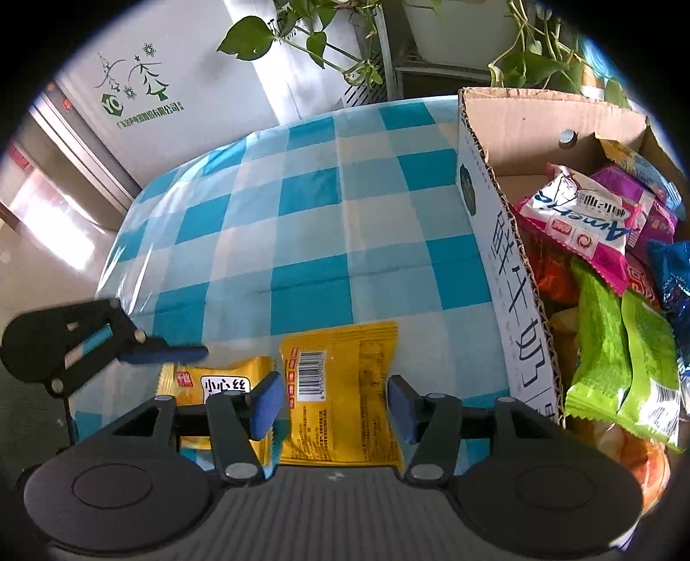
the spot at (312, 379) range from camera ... 166 mm
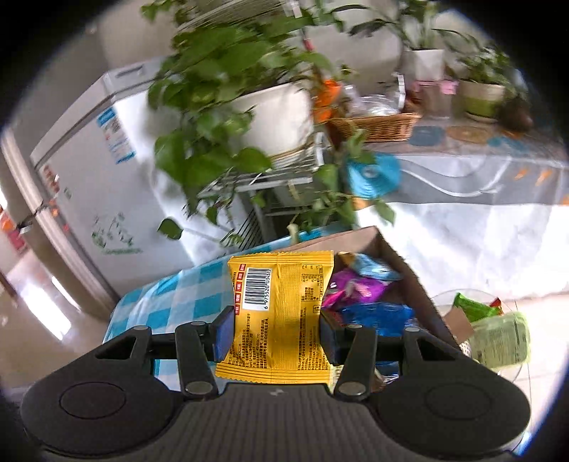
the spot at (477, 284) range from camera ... 512 mm
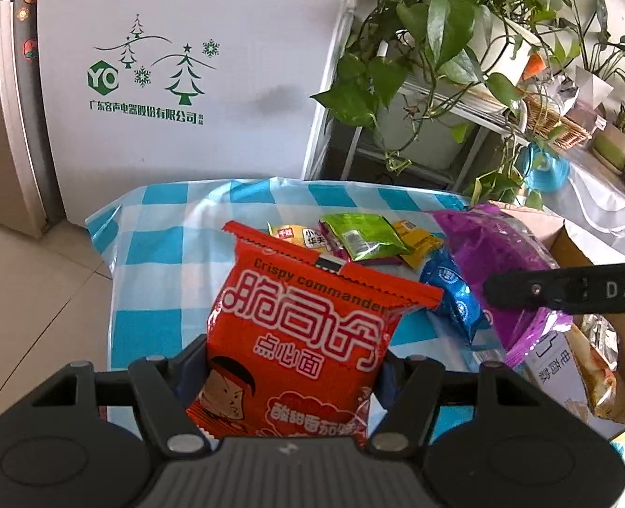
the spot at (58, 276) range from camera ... 568 mm
